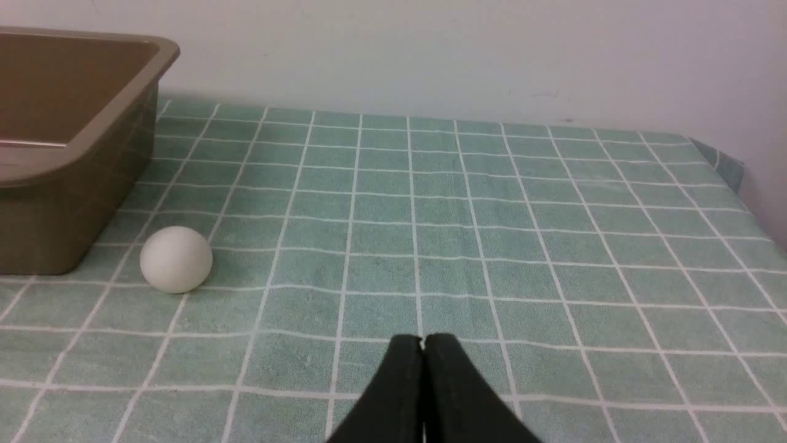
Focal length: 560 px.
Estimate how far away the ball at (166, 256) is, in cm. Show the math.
Real size ≈ 4.1 cm
Edge pixels: (141, 250), (210, 268)
Size in pixels = √((210 − 141)² + (268 − 250)²) = 71 px
Distance = focal length × real size ÷ size in pixels = 560 × 4.1 ÷ 71 = 32.3 cm
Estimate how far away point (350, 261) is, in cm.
38.2
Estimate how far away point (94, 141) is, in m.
0.322
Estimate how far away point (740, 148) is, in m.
0.620
